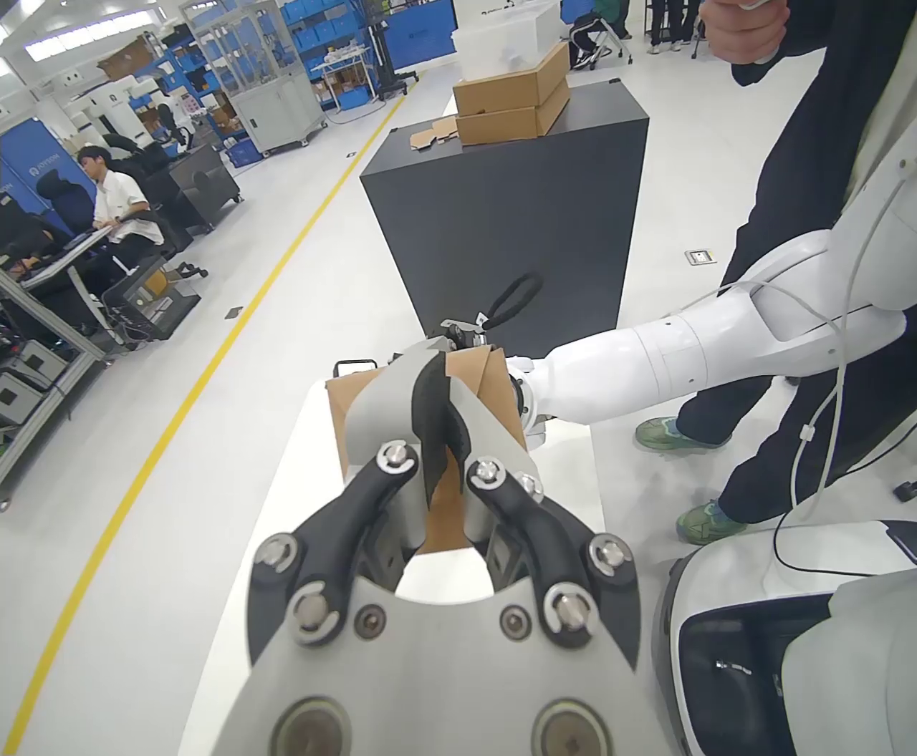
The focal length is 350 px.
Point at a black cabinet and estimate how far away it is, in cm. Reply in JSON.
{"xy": [517, 214], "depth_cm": 96.7}
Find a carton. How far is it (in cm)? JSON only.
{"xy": [493, 391], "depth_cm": 13.7}
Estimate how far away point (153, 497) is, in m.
1.58
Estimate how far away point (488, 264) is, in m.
1.11
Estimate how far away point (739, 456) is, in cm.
108.1
